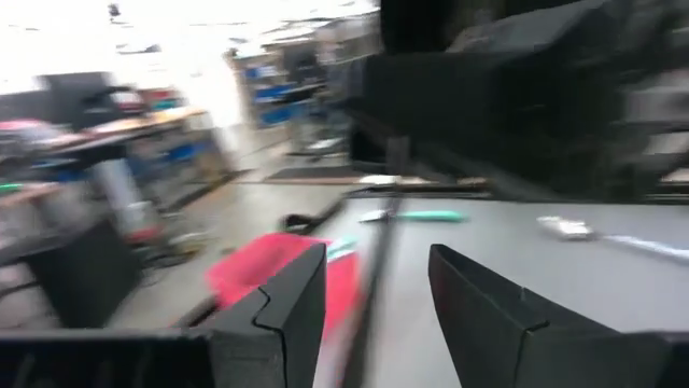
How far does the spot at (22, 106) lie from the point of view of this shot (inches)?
Around 106.3 inches.

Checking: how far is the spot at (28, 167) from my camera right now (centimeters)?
The spot at (28, 167) sits about 264.7 centimeters away.

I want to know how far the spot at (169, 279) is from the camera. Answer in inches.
The spot at (169, 279) sits about 100.6 inches away.

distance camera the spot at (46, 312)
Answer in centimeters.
Approximately 199.0 centimeters.

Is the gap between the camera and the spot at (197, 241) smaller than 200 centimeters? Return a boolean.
False

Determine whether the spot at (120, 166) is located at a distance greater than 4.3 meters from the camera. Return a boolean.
False

